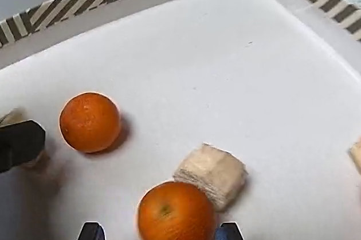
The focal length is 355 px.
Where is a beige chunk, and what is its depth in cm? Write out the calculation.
Position in the image: (211, 176)
Edges: (184, 158), (240, 194)
Apparent span = √((240 - 184)² + (194 - 158)²) = 67 px
True span ≈ 2.8 cm
Distance from the camera = focal length × true span / apparent span = 355 × 2.8 / 67 = 14.8 cm
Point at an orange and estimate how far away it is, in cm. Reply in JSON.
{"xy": [176, 219], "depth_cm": 12.6}
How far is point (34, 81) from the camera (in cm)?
22.5
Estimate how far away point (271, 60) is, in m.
0.207
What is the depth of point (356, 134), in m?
0.167
